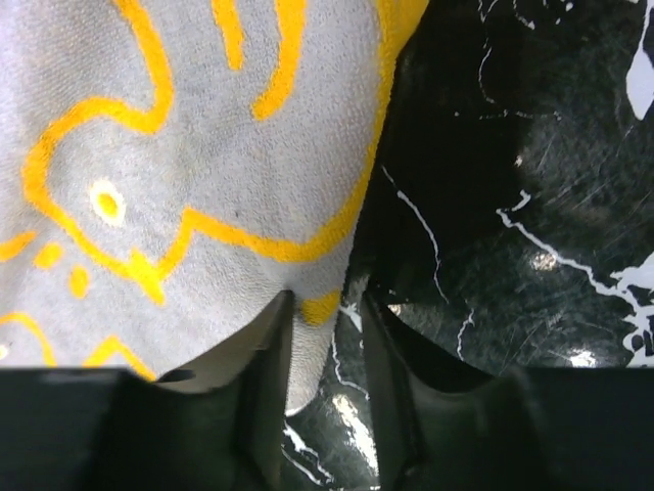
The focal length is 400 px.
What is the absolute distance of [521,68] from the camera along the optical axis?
107mm

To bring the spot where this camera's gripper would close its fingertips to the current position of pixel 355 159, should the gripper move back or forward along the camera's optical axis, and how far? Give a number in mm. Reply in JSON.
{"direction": "back", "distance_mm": 30}

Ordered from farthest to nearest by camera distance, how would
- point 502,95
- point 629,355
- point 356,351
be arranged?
point 356,351 → point 629,355 → point 502,95

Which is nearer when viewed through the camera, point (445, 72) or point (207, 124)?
point (445, 72)

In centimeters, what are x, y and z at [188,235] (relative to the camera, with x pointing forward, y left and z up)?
(15.7, 5.6, 0.6)

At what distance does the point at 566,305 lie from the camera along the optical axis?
131 millimetres

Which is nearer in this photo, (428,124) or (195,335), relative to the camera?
(428,124)

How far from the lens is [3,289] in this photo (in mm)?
205

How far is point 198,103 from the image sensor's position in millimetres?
133

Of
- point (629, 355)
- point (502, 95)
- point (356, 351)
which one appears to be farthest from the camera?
point (356, 351)

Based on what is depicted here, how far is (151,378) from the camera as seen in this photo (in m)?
0.200

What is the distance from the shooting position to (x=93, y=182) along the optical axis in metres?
0.161

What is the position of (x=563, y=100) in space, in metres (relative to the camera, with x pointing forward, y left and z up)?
(0.107, -0.063, 0.040)

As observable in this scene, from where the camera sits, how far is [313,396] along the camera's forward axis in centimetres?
17.4

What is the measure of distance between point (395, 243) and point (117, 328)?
0.486 ft

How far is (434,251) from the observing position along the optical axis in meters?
0.137

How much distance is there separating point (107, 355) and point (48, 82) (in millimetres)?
136

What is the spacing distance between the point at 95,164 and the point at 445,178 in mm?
133

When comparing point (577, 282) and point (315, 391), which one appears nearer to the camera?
point (577, 282)

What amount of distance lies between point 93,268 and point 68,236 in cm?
1.8

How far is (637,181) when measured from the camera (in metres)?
0.110

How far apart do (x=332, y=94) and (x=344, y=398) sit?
0.129 m

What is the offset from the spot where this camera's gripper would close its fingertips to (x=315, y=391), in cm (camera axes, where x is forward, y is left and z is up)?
(2.4, 0.5, -4.2)

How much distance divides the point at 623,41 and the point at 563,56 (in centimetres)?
1.3

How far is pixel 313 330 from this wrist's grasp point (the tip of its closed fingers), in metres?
0.014

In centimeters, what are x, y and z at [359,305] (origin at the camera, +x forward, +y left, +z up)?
(15.5, -1.1, -2.1)

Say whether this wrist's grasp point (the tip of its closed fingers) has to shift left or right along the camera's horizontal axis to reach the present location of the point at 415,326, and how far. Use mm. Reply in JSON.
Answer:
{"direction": "right", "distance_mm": 34}
